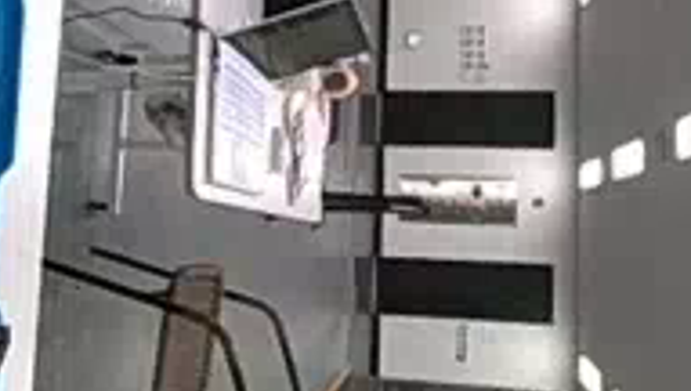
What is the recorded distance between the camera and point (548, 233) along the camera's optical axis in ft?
28.762

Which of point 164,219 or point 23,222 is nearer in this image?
point 23,222

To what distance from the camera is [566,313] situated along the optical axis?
8.884m

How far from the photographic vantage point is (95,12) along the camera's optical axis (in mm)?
2407

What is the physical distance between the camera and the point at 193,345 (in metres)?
2.078

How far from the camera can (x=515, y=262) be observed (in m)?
8.882

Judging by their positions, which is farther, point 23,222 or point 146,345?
point 146,345

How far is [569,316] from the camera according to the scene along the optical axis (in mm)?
8882

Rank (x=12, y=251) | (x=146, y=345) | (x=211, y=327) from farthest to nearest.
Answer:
1. (x=146, y=345)
2. (x=211, y=327)
3. (x=12, y=251)

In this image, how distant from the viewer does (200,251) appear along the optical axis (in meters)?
3.584

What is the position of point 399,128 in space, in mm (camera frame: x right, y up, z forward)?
(580, 755, 8773)

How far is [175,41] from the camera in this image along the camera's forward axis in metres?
3.185

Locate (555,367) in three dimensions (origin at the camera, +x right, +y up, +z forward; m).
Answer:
(2.260, -1.858, 8.940)

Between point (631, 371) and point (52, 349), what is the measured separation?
593.8cm

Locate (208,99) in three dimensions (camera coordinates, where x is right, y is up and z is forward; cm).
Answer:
(-22.4, 15.6, 125.1)

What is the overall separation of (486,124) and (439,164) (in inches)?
26.25

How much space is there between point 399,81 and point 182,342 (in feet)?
22.728

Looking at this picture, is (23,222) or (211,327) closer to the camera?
(23,222)

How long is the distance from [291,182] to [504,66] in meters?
6.980

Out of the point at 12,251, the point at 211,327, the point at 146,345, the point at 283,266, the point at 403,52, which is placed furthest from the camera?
the point at 403,52

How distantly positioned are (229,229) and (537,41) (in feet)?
17.604

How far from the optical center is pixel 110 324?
2601mm

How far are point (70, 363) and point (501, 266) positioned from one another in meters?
7.064
